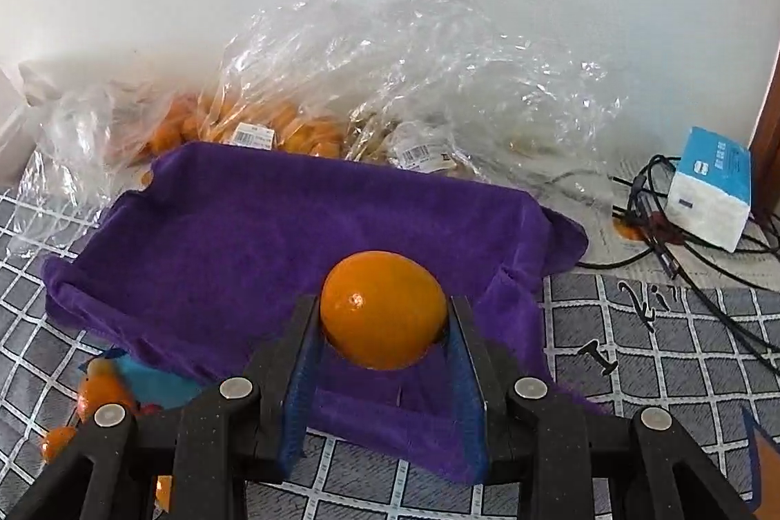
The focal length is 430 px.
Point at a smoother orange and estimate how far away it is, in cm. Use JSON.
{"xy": [384, 308], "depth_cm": 10.2}
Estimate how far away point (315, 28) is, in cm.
40.4
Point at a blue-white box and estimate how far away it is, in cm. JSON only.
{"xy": [710, 186], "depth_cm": 30.6}
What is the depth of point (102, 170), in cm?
36.9
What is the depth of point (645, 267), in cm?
30.8
